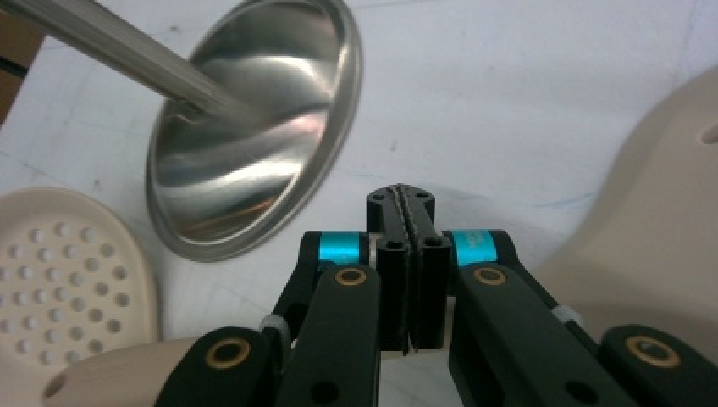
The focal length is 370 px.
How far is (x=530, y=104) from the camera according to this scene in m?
0.11

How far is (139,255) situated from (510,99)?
0.17 metres

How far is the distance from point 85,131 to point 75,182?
0.04 metres

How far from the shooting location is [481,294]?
0.06 metres

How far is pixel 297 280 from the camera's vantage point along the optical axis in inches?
3.04

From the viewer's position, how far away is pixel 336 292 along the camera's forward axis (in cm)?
6.3

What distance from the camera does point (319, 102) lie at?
14.8cm

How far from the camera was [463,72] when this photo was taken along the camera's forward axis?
0.12m

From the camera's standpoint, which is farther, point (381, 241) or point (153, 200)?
point (153, 200)

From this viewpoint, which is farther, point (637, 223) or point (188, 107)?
point (188, 107)

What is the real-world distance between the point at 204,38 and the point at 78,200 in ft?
0.38

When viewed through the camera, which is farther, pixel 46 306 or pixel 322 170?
pixel 46 306

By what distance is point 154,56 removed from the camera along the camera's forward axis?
0.14 meters

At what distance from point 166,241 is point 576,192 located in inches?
6.99

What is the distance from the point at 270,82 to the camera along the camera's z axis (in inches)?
6.32

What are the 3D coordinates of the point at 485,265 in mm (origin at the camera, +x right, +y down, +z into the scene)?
(24, 12, 70)

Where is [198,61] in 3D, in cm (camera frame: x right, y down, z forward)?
(-8.9, -7.8, 20.4)

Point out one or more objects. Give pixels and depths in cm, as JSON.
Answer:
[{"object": "slotted spatula", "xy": [644, 229], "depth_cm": 8.6}]
